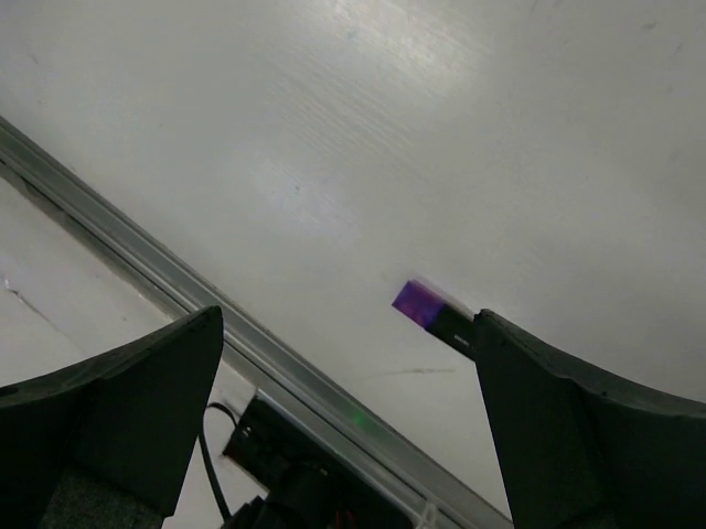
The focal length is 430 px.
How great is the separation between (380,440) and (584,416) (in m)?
0.357

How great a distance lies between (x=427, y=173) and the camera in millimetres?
310

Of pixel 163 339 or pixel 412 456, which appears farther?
pixel 412 456

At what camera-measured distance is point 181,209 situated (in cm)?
40.8

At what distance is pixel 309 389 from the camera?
1.361ft

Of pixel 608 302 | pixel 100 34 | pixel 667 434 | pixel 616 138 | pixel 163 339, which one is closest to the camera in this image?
pixel 667 434

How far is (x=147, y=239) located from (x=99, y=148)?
0.100 meters

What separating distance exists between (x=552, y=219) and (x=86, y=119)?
43.3 cm

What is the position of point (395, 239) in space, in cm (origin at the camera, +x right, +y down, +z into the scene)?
(2.5, -1.7, 33.5)

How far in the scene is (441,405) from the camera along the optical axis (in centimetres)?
36.2

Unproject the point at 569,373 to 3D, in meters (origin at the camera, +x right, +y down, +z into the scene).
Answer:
(0.043, 0.023, 0.088)

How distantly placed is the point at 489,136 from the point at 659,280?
143 mm

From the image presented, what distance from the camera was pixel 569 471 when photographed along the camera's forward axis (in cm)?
7.9

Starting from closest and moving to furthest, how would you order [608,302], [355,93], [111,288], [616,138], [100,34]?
1. [616,138]
2. [608,302]
3. [355,93]
4. [100,34]
5. [111,288]

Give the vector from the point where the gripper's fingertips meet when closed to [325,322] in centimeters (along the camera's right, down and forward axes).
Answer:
(-2.6, 3.5, 23.3)

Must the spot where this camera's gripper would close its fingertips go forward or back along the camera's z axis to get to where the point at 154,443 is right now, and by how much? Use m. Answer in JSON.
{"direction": "back", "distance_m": 0.048}

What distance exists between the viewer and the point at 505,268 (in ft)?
1.015

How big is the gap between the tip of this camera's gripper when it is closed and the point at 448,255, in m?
0.188

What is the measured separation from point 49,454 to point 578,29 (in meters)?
0.306

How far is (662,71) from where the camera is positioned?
0.243m

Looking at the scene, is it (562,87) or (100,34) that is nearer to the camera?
(562,87)

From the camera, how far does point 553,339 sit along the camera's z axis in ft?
1.021

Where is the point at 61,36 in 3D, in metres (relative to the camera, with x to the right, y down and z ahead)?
(-0.282, -0.210, 0.401)

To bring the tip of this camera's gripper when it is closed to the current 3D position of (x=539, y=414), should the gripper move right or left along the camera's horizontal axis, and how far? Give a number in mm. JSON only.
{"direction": "right", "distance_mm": 44}

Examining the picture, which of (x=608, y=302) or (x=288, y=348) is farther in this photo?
(x=288, y=348)

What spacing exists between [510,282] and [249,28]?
274 millimetres

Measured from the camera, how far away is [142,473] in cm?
9.6
